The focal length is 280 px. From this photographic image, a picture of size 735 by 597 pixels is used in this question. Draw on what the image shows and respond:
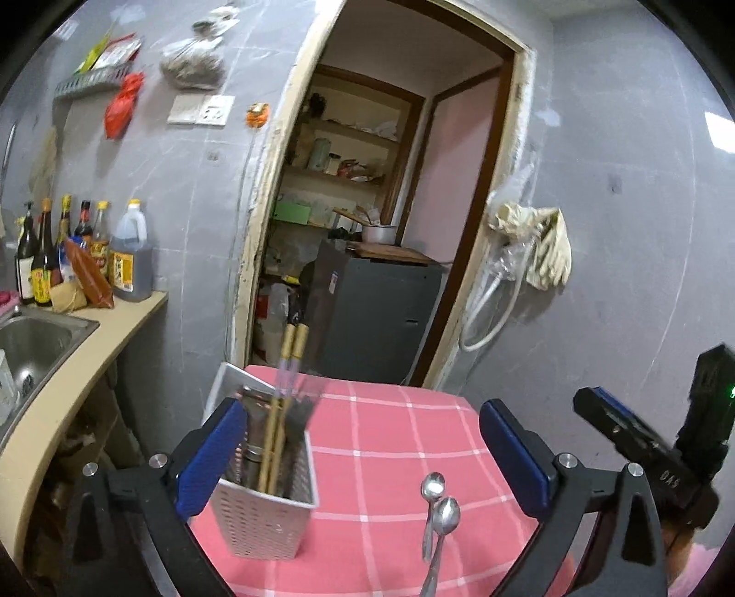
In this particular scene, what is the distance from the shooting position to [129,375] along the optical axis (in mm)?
691

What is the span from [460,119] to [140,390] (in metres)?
2.009

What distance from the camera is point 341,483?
0.322 meters

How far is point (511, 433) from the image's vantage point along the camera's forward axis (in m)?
0.085

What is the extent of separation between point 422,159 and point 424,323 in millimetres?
1170

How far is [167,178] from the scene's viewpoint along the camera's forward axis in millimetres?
531

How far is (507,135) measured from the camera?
2.432 ft

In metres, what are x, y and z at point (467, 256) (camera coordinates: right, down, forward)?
(0.367, -0.223, 0.933)

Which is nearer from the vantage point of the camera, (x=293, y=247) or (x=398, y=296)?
(x=398, y=296)

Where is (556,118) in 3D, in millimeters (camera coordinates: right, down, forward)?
(702, -732, 639)

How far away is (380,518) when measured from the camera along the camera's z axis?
0.282 m

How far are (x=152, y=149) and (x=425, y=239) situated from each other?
1.421 m

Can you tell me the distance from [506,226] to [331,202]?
1.491m

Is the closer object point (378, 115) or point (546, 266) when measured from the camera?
point (546, 266)

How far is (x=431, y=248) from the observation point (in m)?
1.506

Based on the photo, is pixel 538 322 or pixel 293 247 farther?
pixel 293 247

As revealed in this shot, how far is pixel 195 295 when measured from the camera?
0.681 metres

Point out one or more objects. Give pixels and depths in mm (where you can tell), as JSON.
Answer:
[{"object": "white perforated metal utensil caddy", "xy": [269, 510], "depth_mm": 147}, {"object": "steel sink", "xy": [32, 340]}, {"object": "doorway", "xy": [385, 217], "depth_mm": 1937}, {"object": "pink checked tablecloth", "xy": [391, 441], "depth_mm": 408}]
